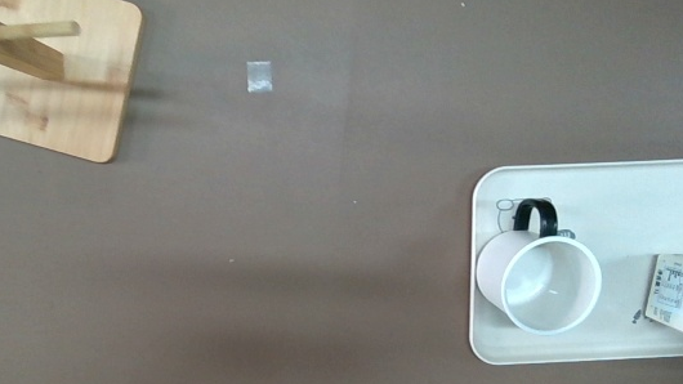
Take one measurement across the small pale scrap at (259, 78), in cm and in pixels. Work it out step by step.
Actual size ≈ 3.2 cm
Edges: (259, 61), (259, 93)
Size in pixels = 93 − 61 = 32 px
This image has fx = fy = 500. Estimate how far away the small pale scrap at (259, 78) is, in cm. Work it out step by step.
Distance = focal length × actual size ÷ size in pixels = 500 × 3.2 ÷ 32 = 50.0 cm
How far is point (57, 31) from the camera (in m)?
0.345
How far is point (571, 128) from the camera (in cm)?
51.8
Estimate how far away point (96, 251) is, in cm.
53.6
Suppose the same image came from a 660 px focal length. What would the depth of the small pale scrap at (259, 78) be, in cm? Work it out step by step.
Distance = focal length × actual size ÷ size in pixels = 660 × 3.2 ÷ 32 = 66.0 cm
